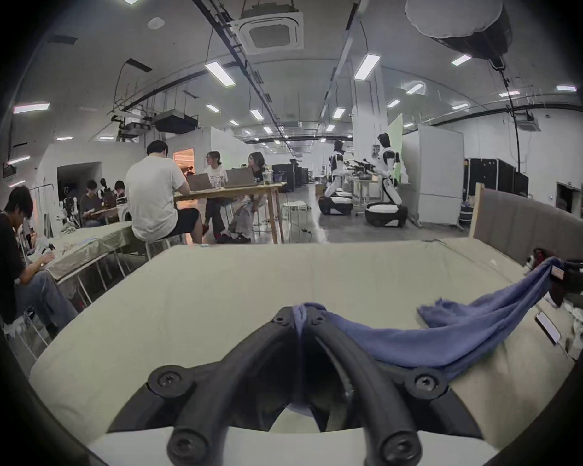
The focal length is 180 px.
Measured from the camera, the closer of point (264, 303) and point (420, 179) is point (264, 303).
The z-distance from the camera to point (313, 242) is 2.23 m.
Going straight from point (420, 179) to point (313, 242) covers 2.14 m.
The camera sees point (381, 125) at a depth of 4.60 m.
Of point (332, 85) and point (227, 110), nearest the camera position is point (332, 85).
The range from the camera to point (436, 193) is 2.38 m.
Measured in 3D, the distance from point (227, 110) to point (381, 125) is 6.52 m.
Measured point to point, point (332, 85) and point (436, 193) are 5.31 m apart.
